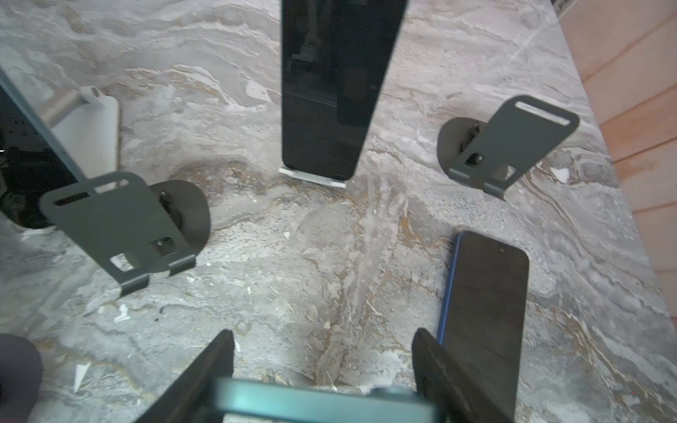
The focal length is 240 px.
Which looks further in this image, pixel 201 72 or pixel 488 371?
pixel 201 72

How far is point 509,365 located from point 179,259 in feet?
0.964

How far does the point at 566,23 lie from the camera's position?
0.386 meters

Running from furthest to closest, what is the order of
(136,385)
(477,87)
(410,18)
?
(410,18) → (477,87) → (136,385)

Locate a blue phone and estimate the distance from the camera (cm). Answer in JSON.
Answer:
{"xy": [483, 311], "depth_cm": 21.6}

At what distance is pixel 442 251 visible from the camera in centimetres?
23.8

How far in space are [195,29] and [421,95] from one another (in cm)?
29.1

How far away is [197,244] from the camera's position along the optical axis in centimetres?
22.5

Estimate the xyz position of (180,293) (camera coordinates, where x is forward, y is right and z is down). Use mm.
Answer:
(214, -128, 74)

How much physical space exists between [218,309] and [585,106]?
481 mm

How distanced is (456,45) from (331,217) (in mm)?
281

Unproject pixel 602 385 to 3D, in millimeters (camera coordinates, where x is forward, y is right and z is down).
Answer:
(214, 253, 151)

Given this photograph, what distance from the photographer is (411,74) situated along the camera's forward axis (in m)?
0.296

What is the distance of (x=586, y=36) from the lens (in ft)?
1.185

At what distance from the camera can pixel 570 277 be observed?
0.239 meters

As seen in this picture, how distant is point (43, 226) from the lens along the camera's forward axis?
0.689 ft

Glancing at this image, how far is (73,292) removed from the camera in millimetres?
210

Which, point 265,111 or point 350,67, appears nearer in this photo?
point 350,67

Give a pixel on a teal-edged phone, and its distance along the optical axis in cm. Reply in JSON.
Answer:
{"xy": [322, 403], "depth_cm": 6.4}
